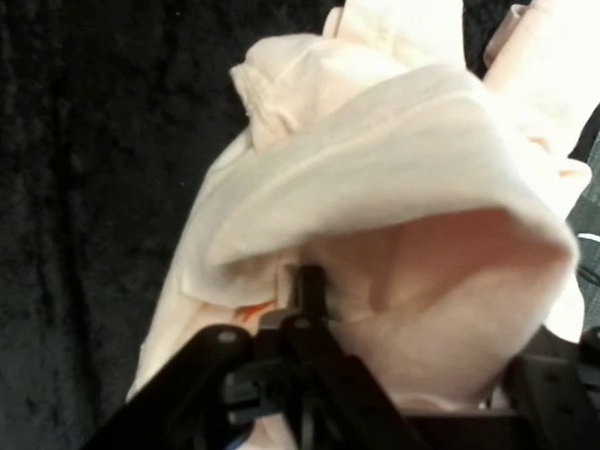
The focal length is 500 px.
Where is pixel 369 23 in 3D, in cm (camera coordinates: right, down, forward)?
(2.4, -7.0, 17.4)

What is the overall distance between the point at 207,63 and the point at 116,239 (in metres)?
0.07

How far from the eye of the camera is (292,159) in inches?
5.71

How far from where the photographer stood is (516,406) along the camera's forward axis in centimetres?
9.9

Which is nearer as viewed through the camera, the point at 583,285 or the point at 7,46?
the point at 7,46

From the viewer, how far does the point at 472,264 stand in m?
0.14

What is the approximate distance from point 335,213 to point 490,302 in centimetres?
4.8

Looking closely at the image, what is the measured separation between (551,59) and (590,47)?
0.051 ft

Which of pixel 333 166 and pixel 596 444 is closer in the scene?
pixel 596 444

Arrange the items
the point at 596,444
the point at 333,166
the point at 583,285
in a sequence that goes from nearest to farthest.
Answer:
the point at 596,444
the point at 333,166
the point at 583,285

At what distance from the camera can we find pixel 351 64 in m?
0.16

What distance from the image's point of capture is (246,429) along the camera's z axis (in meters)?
0.12

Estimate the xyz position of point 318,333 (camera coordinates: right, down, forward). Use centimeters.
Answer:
(0.4, 2.6, 12.1)

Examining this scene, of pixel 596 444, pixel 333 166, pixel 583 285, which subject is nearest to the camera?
pixel 596 444

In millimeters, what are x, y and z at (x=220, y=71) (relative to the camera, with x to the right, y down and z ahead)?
(-30, -57, 187)

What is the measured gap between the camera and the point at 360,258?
0.16 m

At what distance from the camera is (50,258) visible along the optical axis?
177mm

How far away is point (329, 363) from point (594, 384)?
6.3 cm

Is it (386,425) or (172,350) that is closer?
(386,425)

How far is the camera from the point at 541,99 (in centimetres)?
18.3

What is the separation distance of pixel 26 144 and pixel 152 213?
0.05 m

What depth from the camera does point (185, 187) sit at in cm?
18.8

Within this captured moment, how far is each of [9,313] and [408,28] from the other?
0.564 ft
